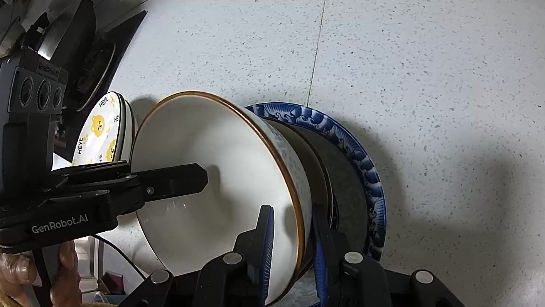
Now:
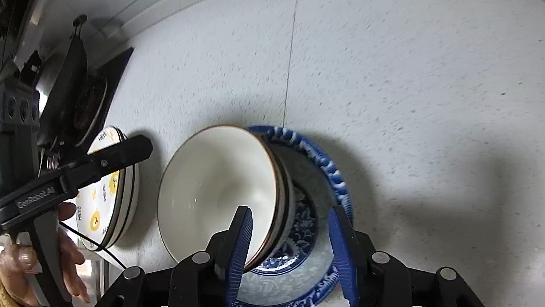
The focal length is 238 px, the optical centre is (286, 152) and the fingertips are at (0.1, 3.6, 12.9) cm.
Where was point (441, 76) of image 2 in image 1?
[482, 76]
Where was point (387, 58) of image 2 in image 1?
[427, 47]
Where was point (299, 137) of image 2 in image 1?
[331, 122]
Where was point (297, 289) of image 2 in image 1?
[308, 295]
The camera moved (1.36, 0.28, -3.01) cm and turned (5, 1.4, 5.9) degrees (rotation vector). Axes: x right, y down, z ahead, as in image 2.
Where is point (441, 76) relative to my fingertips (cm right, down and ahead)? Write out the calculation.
In image 1: (482, 76)
Lens distortion: too large to triangulate
Estimated depth ≈ 21.0 cm
Right of the camera ≈ 17.1 cm
Down from the camera ≈ -8.3 cm
From the fingertips = (right, down, depth) - fingertips = (17.1, -8.3, 21.0) - (0.1, 3.6, 12.9) = (17.0, -11.9, 8.1) cm
If I closed now, would that point be between the fingertips? no
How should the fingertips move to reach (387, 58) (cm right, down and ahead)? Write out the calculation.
In image 1: (427, 47)
Lens distortion: too large to triangulate
Estimated depth ≈ 23.7 cm
Right of the camera ≈ 11.5 cm
Down from the camera ≈ -10.7 cm
From the fingertips = (right, down, depth) - fingertips = (11.5, -10.7, 23.7) - (0.1, 3.6, 12.9) = (11.4, -14.3, 10.8) cm
If I closed now, would that point be between the fingertips? no
